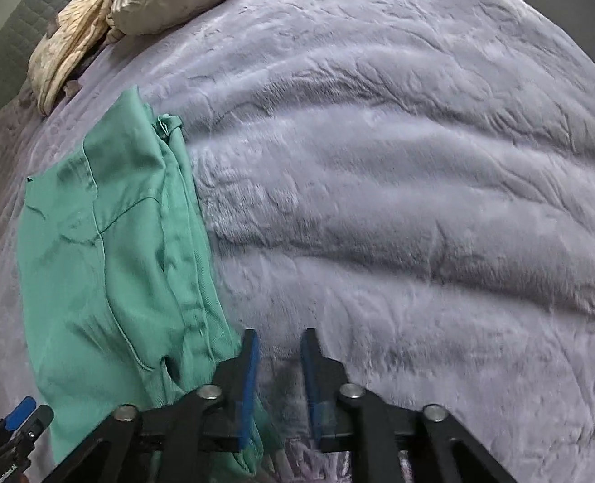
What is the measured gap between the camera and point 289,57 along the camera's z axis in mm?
178

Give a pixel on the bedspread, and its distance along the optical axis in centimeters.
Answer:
(421, 212), 12.2 centimeters

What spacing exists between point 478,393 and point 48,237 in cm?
32.5

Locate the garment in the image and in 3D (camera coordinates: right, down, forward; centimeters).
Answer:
(118,258), at (-10.3, 0.7, 13.7)

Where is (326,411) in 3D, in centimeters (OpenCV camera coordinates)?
(0.9, 4.9, 7.0)

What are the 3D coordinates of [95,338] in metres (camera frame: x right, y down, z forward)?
(-0.121, 0.056, 0.128)

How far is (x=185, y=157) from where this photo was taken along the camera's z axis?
6.77 inches

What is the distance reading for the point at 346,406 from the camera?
7.0 cm

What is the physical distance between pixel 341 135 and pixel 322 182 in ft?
0.102

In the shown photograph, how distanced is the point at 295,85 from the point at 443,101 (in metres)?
0.095

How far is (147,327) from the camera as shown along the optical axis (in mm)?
114

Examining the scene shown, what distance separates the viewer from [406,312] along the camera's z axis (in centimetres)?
11.9

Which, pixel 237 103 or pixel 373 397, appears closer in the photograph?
pixel 373 397

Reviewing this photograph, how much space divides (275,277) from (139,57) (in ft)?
1.266

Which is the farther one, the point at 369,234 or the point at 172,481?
the point at 369,234

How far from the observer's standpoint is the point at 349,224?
13.4 centimetres

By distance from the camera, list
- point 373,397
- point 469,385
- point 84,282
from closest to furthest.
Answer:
point 373,397, point 469,385, point 84,282

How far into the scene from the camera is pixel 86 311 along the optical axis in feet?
0.433

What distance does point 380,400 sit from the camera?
0.070 metres
